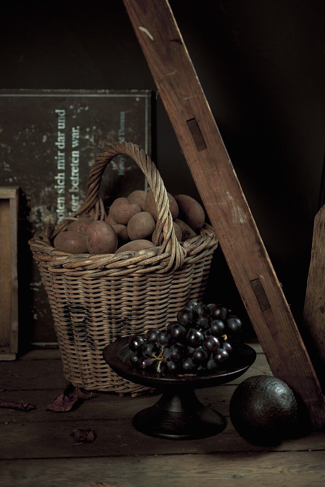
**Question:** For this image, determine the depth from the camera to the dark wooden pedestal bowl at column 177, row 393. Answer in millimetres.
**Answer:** 1229 mm or so.

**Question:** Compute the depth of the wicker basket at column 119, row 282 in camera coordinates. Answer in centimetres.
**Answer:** That's 130 cm.

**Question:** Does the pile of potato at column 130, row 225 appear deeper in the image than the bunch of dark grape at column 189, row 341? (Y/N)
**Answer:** Y

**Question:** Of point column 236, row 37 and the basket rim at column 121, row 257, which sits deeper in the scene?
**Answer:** Point column 236, row 37 is farther.

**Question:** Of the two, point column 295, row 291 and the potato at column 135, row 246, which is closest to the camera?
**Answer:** It looks like the potato at column 135, row 246 is nearer.

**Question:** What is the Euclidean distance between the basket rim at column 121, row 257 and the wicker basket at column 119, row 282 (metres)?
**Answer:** 0.05 m

